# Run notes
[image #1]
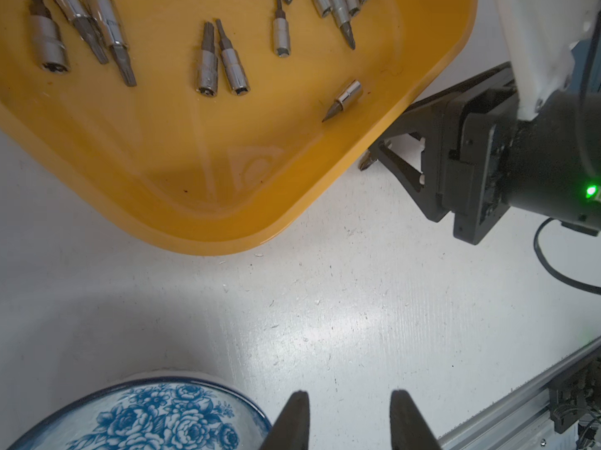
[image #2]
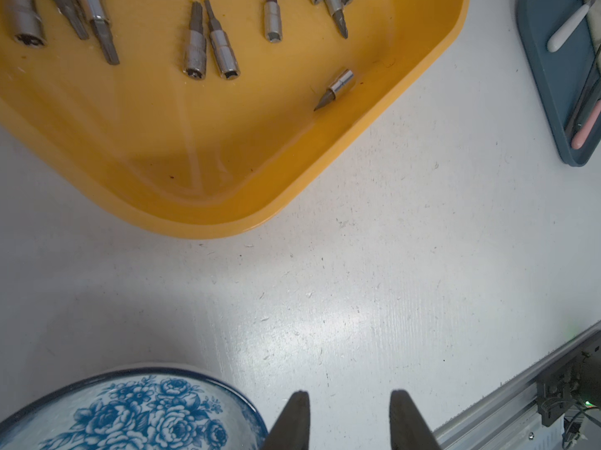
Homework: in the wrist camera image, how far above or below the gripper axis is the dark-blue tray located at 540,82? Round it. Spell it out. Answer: nine centimetres up
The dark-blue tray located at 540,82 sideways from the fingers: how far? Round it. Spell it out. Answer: twenty-six centimetres to the right
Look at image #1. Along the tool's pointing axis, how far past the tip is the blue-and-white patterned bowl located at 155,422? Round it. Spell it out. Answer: three centimetres
